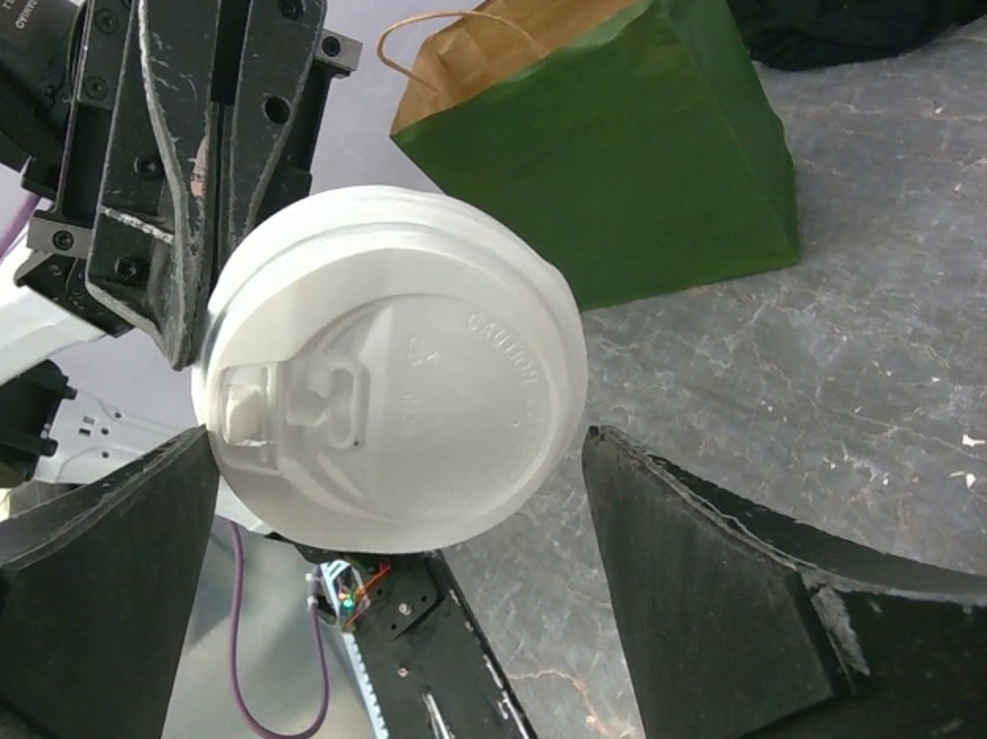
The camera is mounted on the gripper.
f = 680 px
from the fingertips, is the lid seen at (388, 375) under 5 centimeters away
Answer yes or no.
yes
